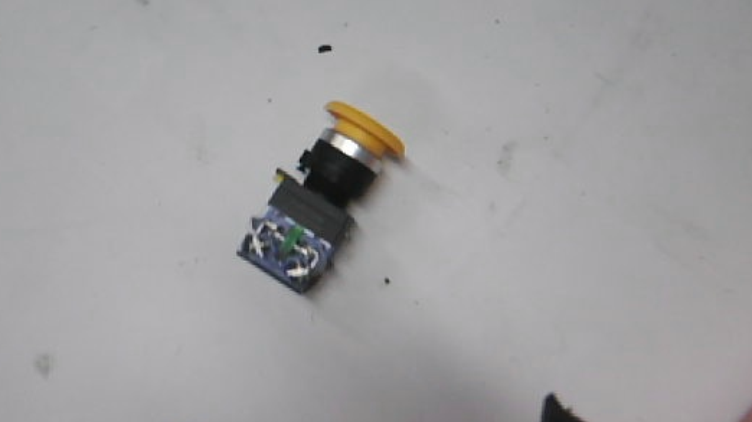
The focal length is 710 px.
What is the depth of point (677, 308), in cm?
31.4
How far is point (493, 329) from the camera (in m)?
0.31
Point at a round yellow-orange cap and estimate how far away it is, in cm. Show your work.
Position in the image: (352, 121)
Endpoints: (326, 106), (403, 155)
Size in the image = √((403 - 326)² + (155 - 106)²) = 91 px
True size ≈ 3.7 cm
Depth = focal length · true size / size in the image = 710 · 3.7 / 91 = 28.9 cm
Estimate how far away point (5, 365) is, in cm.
31.3
